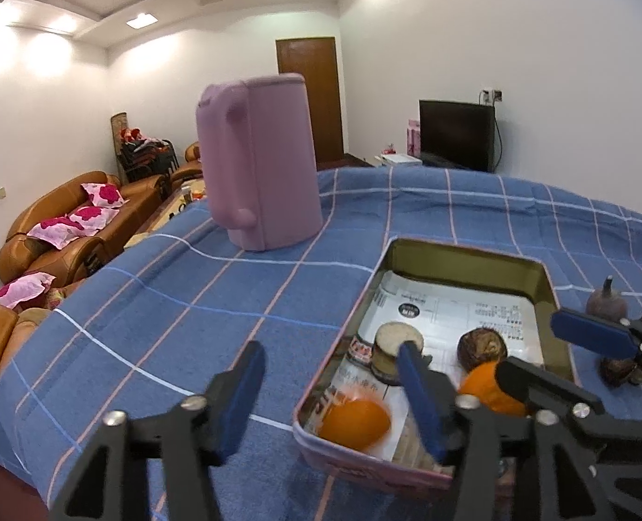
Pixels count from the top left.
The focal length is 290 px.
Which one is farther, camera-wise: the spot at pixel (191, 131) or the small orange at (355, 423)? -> The spot at pixel (191, 131).
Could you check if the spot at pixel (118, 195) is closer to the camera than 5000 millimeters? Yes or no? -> Yes.
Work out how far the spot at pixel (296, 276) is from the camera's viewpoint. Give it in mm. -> 293 millimeters.
